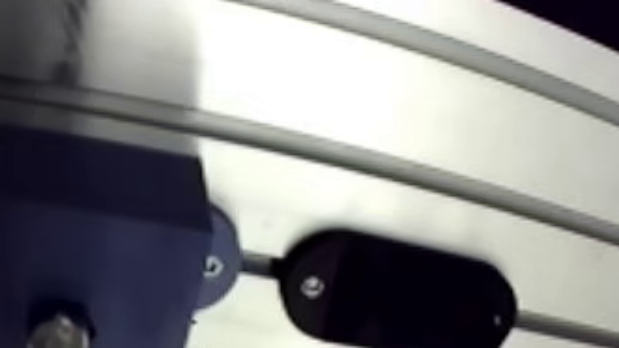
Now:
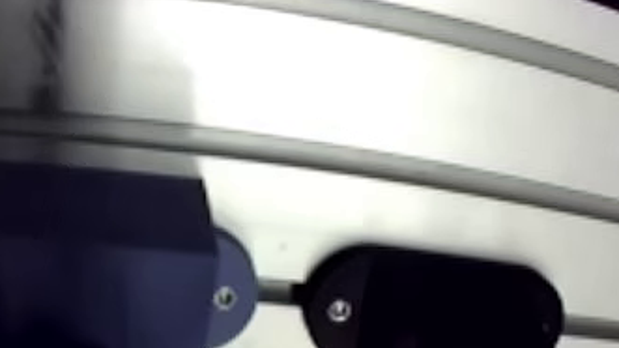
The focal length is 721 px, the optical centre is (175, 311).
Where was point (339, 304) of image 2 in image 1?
[313, 280]
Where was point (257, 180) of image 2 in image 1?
[249, 163]
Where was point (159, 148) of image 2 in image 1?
[165, 127]
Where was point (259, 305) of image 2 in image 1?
[240, 275]
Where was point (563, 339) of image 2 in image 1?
[514, 332]
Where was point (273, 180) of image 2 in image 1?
[264, 165]
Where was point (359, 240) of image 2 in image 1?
[336, 225]
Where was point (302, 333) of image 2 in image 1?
[277, 304]
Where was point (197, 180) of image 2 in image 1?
[195, 159]
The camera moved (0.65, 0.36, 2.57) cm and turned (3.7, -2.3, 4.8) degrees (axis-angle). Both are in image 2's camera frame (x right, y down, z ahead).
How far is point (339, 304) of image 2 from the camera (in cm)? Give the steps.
Match in image 1: (313, 280)
Lens distortion: small
Corrected for the turn = (313, 280) rotated by (-3.7, 2.3, -4.8) degrees = (342, 314)
Disparity in y = 314 - 304 = 10 px
Pixels from centre = 314 - 311 = 3 px
Depth = (focal length × move down - pixels from centre × move ahead) / disparity = (721 × 0.36 - 3 × 2.57) / 10 = (259.56 - 7.71) / 10 = 251.85 / 10 = 25.2 cm
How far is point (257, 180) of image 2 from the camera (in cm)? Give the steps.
Match in image 1: (249, 163)
Lens distortion: small
Corrected for the turn = (249, 163) rotated by (-3.7, 2.3, -4.8) degrees = (267, 204)
Disparity in y = 204 - 180 = 24 px
Pixels from centre = 204 - 311 = -107 px
Depth = (focal length × move down - pixels from centre × move ahead) / disparity = (721 × 0.36 - (-107) × 2.57) / 24 = (259.56 - (-274.99)) / 24 = 534.55 / 24 = 22.3 cm
